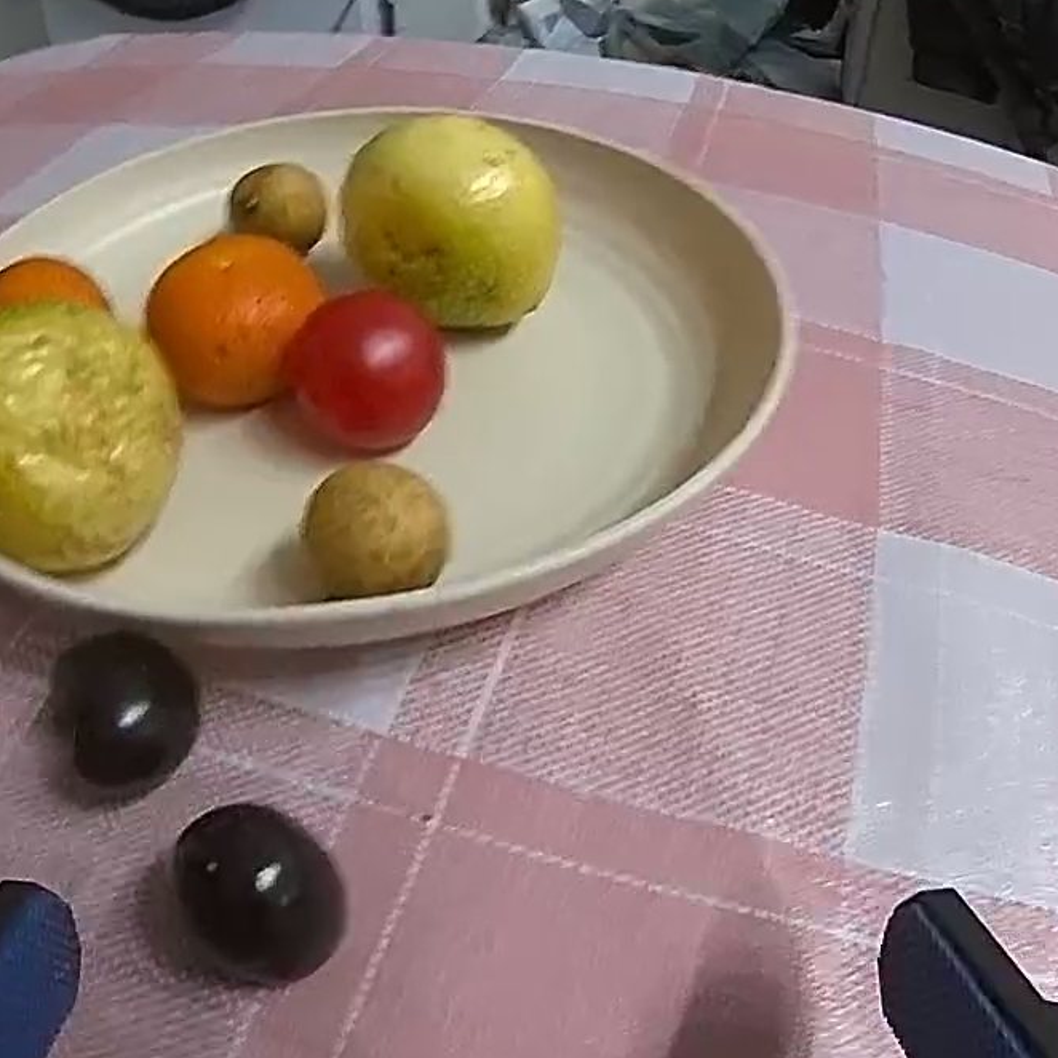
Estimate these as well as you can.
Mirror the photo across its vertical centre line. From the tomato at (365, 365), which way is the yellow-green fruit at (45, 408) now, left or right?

right

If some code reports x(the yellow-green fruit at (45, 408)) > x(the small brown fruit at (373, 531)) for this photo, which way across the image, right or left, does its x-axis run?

left

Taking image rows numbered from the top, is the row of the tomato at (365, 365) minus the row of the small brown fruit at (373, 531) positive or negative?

negative

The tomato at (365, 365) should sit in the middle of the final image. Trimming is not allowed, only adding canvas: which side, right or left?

left

